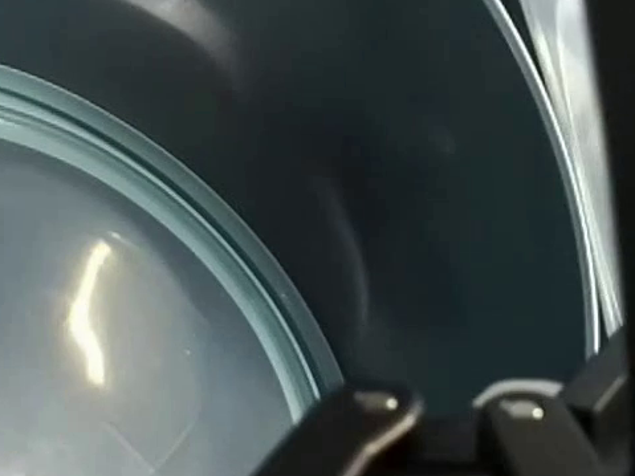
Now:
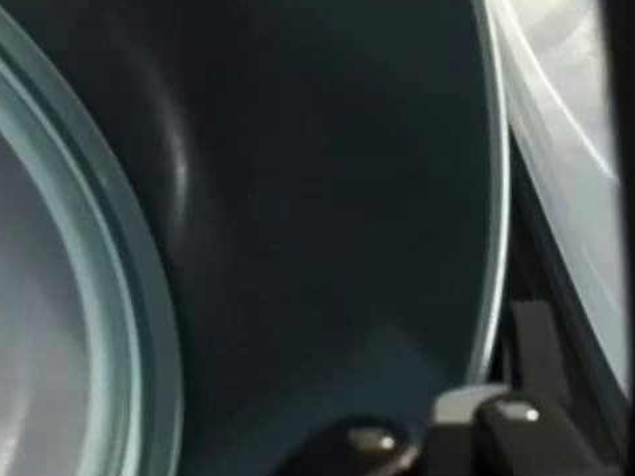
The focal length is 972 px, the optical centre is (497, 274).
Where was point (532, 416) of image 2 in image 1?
on the gripper
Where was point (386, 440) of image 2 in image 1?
on the gripper
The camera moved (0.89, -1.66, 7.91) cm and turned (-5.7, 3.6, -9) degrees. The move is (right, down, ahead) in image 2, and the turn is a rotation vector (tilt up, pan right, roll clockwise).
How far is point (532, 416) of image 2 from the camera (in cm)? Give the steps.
Match in image 1: it moves with the camera, so can't triangulate
Estimated depth ≈ 12.5 cm
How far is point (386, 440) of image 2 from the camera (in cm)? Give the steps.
Match in image 1: it moves with the camera, so can't triangulate
Estimated depth ≈ 11.8 cm
